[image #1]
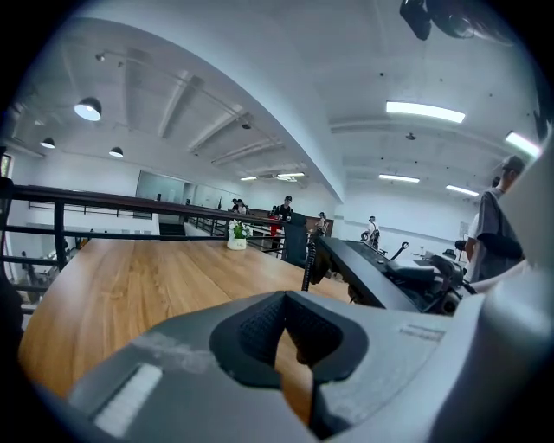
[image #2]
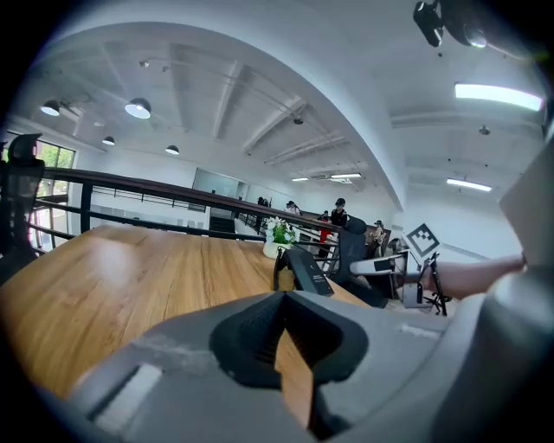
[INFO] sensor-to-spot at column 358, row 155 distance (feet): 11.3
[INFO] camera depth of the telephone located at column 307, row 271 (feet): 1.3
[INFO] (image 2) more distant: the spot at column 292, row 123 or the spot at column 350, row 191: spot at column 350, row 191
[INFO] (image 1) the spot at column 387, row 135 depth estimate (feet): 7.4
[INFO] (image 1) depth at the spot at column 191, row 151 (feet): 16.1
